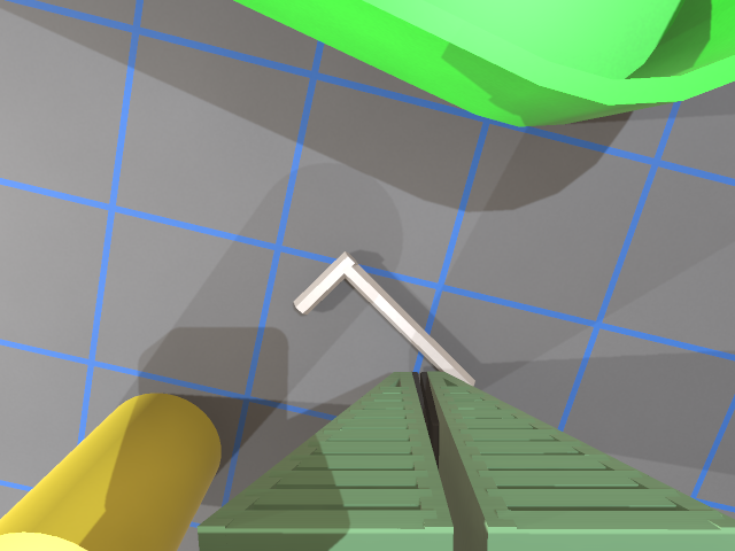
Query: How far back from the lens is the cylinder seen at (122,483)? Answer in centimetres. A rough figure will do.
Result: approximately 10 centimetres
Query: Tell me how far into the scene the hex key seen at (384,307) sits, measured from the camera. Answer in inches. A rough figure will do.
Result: approximately 5 inches
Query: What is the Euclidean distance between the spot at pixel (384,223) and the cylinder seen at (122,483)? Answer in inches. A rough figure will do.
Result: approximately 3 inches
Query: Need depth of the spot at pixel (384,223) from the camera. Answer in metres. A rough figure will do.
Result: approximately 0.12 metres
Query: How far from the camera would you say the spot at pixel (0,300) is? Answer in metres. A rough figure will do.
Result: approximately 0.13 metres
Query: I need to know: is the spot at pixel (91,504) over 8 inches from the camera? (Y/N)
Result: N
